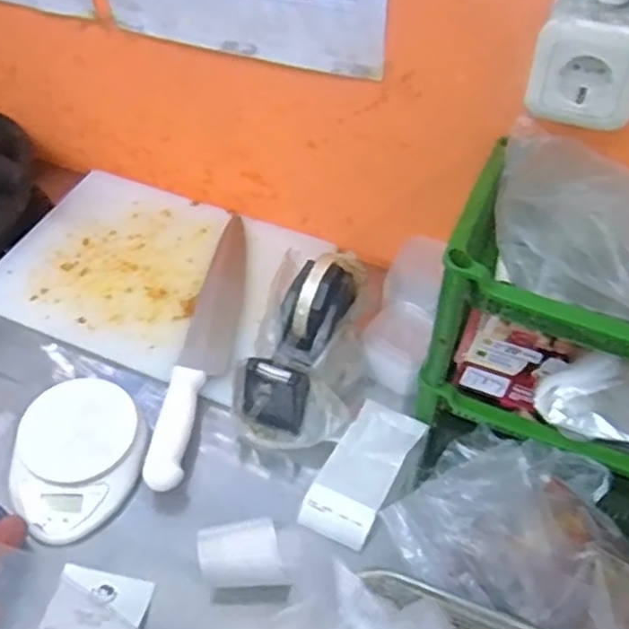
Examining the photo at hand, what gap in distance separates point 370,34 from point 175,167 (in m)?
0.32

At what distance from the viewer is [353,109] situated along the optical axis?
2.281 ft

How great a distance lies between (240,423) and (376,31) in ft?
1.23

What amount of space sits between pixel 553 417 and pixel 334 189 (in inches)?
13.08

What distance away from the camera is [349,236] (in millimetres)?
818

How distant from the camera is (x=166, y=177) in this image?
88.6 centimetres

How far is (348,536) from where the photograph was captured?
602mm

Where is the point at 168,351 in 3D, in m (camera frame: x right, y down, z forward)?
(-0.152, 0.038, 0.735)

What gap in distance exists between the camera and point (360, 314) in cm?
70.9

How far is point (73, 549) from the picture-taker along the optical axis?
60.0 cm

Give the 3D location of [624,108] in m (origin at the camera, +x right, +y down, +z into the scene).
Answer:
(0.231, -0.154, 0.545)

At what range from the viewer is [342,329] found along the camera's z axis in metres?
0.69

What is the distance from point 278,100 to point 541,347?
0.36 m

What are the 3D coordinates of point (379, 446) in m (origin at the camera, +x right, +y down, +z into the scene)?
(0.058, 0.120, 0.646)

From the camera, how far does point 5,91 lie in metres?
0.89

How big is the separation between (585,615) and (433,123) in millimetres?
433

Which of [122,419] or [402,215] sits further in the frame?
[402,215]

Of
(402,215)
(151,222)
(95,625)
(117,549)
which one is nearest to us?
(95,625)

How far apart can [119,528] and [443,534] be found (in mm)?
283

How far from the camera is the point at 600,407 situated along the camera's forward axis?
2.026ft

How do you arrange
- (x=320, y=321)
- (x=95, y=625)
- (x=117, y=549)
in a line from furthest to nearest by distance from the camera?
(x=320, y=321) > (x=117, y=549) > (x=95, y=625)

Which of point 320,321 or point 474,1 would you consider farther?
point 320,321
